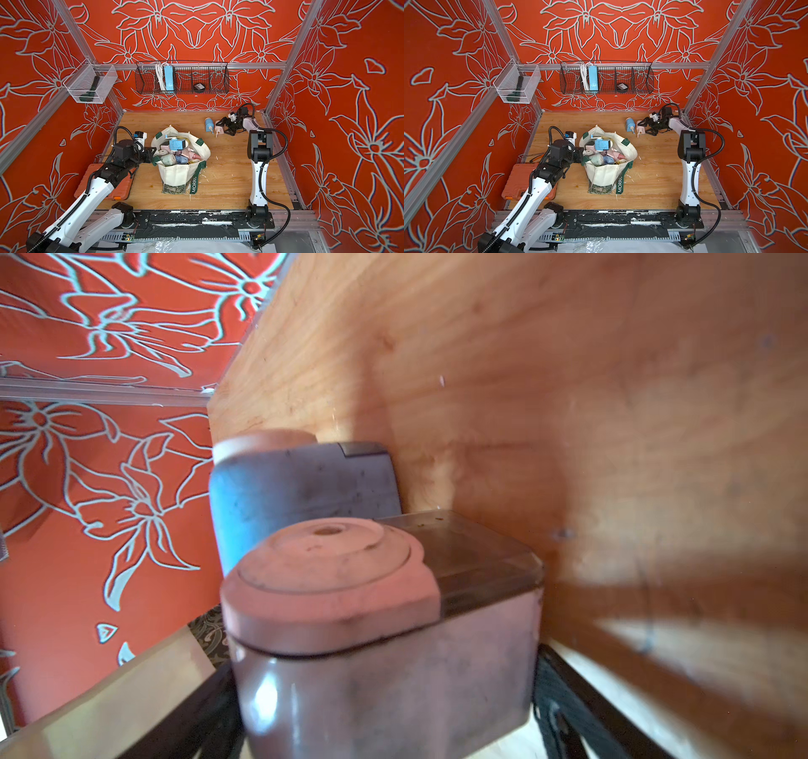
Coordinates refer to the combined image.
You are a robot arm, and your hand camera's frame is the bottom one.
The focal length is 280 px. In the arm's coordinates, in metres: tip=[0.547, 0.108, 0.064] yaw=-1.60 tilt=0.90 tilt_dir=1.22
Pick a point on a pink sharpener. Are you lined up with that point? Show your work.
Pink sharpener: at (380, 603)
Where the gripper would land if lowered vertically: (477, 612)
Error right in the picture ≈ 0.017 m (measured in the arm's xy plane; from this camera angle, the point appears left of the landing spot)
Error up in the picture ≈ 0.036 m
Picture right, in the arm's axes = (cos(yaw), sin(yaw)) = (cos(-1.60), sin(-1.60)) = (-0.029, -1.000)
Picture up, in the arm's axes = (-sin(yaw), cos(yaw)) = (1.000, -0.029)
Move = error right · picture right + error up · picture up = 0.017 · (-0.029, -1.000) + 0.036 · (1.000, -0.029) = (0.036, -0.018) m
New position = tip + move = (0.547, 0.108) + (0.036, -0.018) = (0.583, 0.090) m
Length of the move = √(0.036² + (-0.018)²) = 0.040 m
Lined up (within 0.02 m)? 0.040 ≥ 0.02, so no
